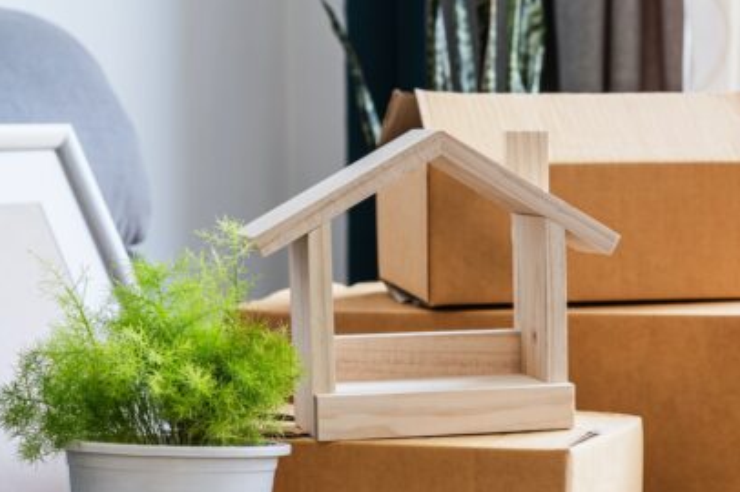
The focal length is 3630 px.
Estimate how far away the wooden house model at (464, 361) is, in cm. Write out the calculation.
Edges: (241, 232), (619, 235)
Physical size: about 27.1 cm
Size in pixels = sqrt((619 - 241)^2 + (235 - 232)^2) = 378 px
Depth = focal length * physical size / size in pixels = 3630 * 27.1 / 378 = 260.2 cm
